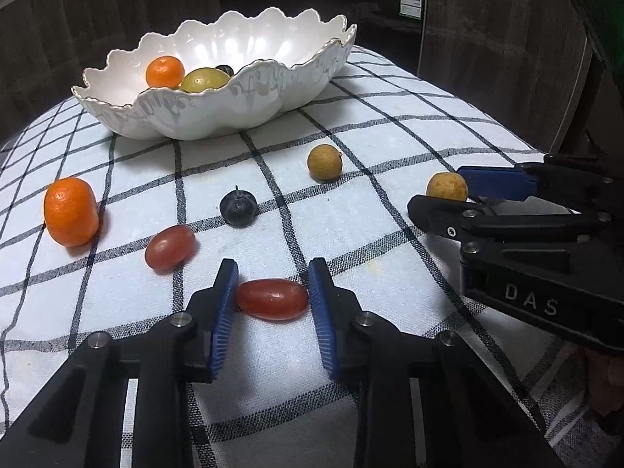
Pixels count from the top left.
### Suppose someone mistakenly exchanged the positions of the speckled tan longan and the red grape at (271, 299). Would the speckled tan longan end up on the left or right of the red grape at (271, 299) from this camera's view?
left

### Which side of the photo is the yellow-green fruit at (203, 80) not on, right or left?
right

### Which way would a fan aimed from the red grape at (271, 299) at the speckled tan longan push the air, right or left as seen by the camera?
right

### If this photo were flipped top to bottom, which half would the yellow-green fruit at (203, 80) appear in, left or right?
left

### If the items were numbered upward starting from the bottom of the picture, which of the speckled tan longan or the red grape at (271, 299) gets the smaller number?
the red grape

